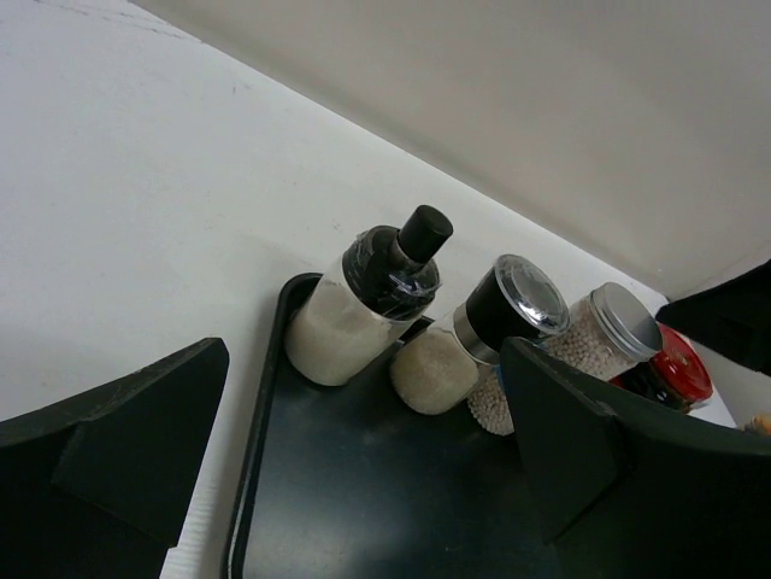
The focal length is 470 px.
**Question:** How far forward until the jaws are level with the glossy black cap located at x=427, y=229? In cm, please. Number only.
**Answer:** 10.7

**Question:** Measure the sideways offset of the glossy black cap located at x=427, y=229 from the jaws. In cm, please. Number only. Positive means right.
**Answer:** +3.2

